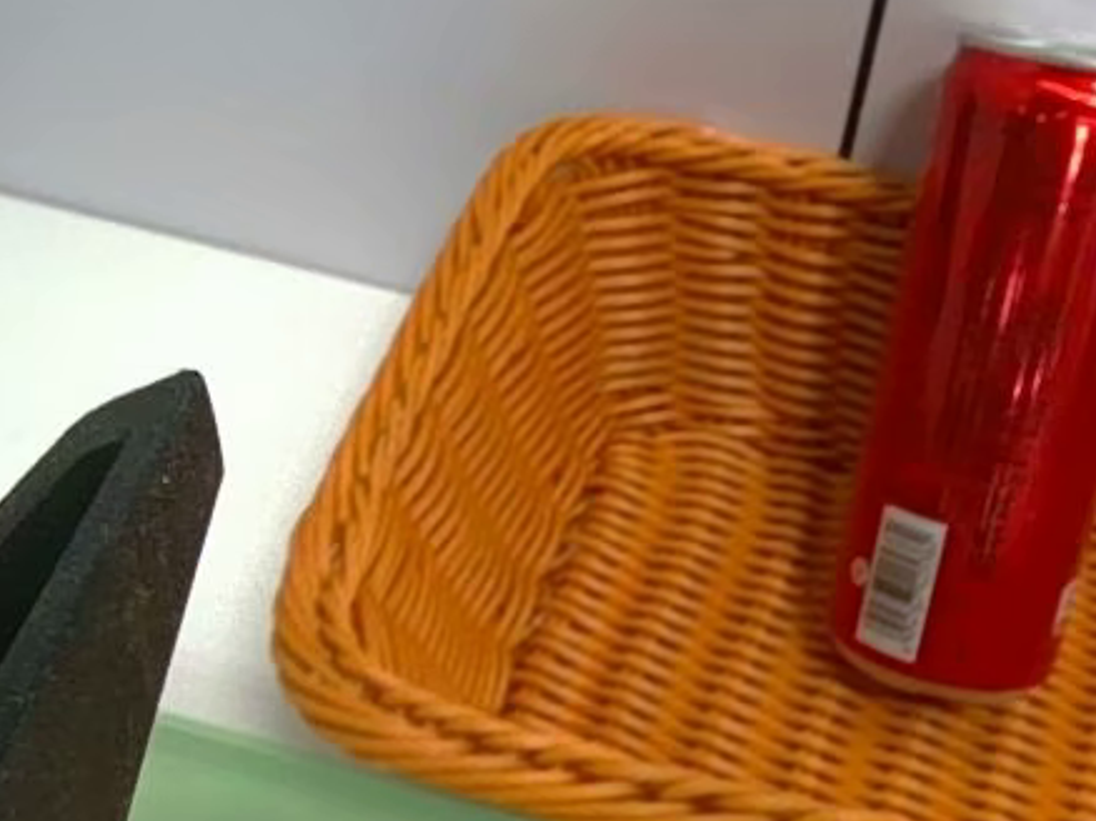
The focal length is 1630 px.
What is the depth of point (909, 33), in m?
0.397
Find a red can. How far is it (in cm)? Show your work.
Pixel: (1059, 148)
Edge pixels: (932, 691), (1081, 47)
Size in pixels = sqrt((1081 - 932)^2 + (691 - 47)^2) = 661 px
Actual size ≈ 14.7 cm
Depth = focal length * actual size / size in pixels = 1630 * 14.7 / 661 = 36.2 cm
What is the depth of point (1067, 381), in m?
0.359
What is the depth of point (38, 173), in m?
0.504
